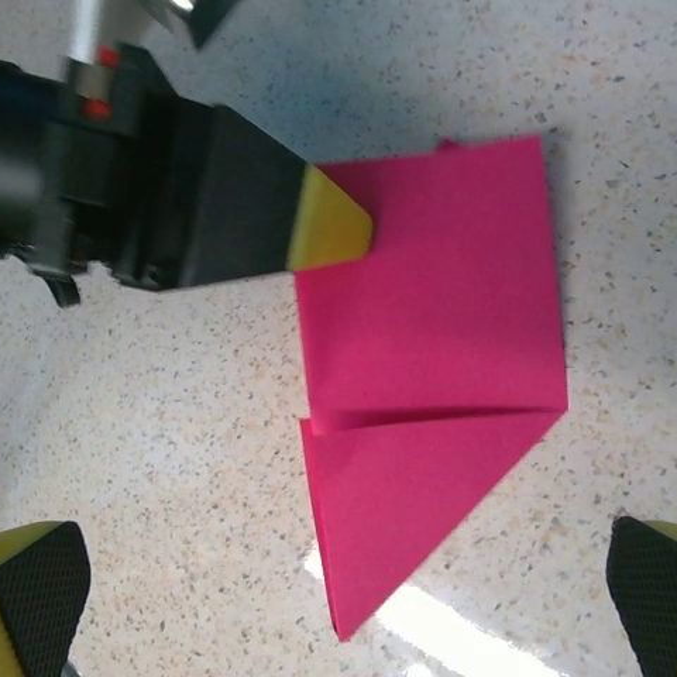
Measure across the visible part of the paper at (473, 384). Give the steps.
Actual span ≈ 9.5 cm
Edge pixels: (308, 398), (565, 377)
Span in the image = sqrt((565 - 308)^2 + (398 - 377)^2) = 258 px
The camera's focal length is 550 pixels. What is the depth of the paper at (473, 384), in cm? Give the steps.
Distance = focal length * actual span / span in the image = 550 * 9.5 / 258 = 20.3 cm
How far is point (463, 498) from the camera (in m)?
0.203
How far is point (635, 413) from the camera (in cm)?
18.0
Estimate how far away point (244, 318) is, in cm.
28.6
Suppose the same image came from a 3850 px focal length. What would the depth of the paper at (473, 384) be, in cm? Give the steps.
Distance = focal length * actual span / span in the image = 3850 * 9.5 / 258 = 141.8 cm
